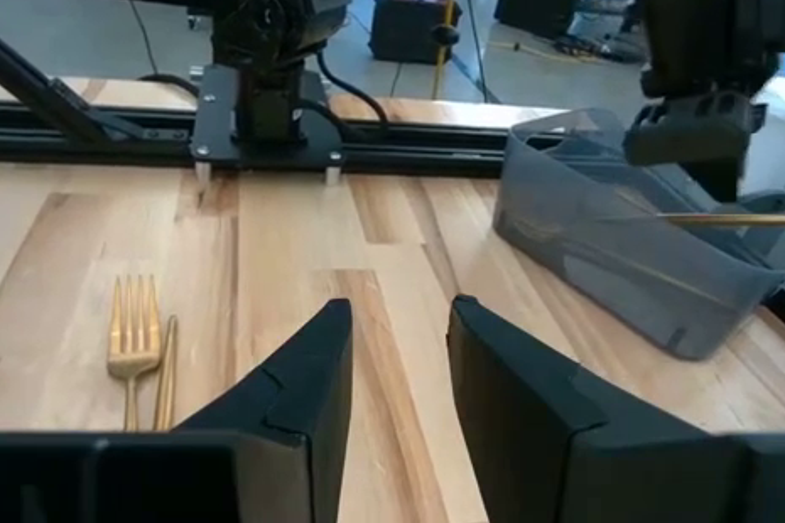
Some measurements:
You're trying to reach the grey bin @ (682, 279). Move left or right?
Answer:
Right!
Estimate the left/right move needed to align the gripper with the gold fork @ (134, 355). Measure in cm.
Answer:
Roughly 12.5 cm left for the gold fork @ (134, 355).
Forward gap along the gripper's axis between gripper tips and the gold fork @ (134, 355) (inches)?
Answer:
5.7 in or so.
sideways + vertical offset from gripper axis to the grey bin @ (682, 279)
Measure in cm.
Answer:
The in-plane displacement from the gripper axis to the grey bin @ (682, 279) amounts to 18.8 cm right and 9.2 cm down.
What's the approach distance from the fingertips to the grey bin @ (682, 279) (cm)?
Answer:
20.3 cm.
